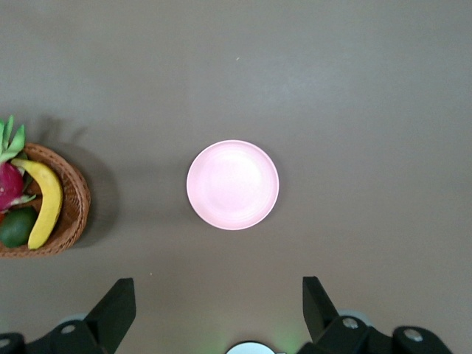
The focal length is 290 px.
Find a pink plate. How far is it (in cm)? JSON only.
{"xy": [232, 184], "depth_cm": 63.2}
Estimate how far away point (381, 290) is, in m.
0.685
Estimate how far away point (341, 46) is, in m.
0.581
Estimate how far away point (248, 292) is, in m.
0.691
